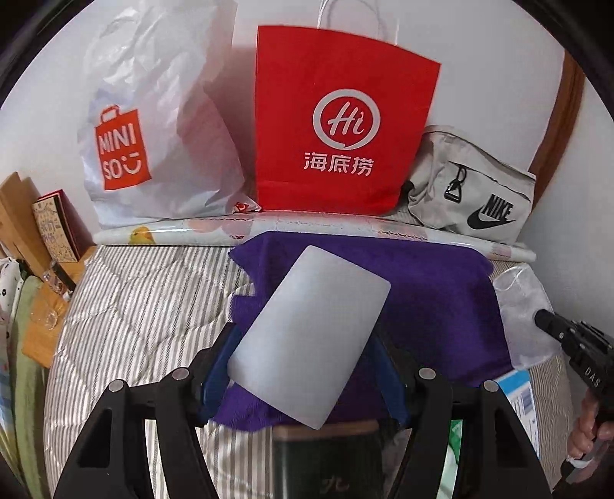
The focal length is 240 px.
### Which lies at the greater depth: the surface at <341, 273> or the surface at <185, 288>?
The surface at <185, 288>

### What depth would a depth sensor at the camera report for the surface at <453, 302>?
281 millimetres

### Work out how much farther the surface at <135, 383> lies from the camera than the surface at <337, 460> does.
60 millimetres

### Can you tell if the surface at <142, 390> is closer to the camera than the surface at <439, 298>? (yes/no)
Yes

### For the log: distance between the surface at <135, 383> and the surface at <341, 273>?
239 millimetres

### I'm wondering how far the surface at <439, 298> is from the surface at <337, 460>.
249 millimetres

